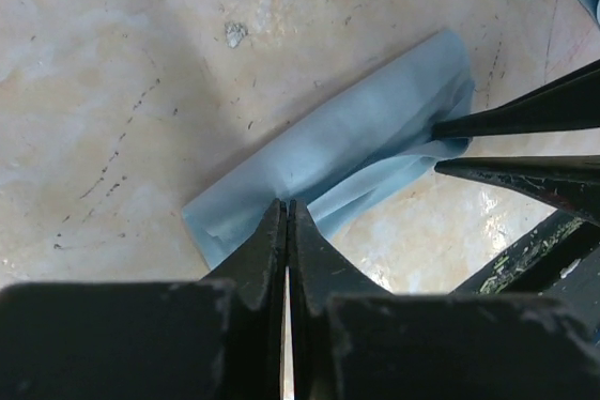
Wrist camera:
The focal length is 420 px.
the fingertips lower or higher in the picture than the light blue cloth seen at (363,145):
lower
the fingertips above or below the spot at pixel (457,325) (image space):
above
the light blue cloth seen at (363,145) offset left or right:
right: 30 mm
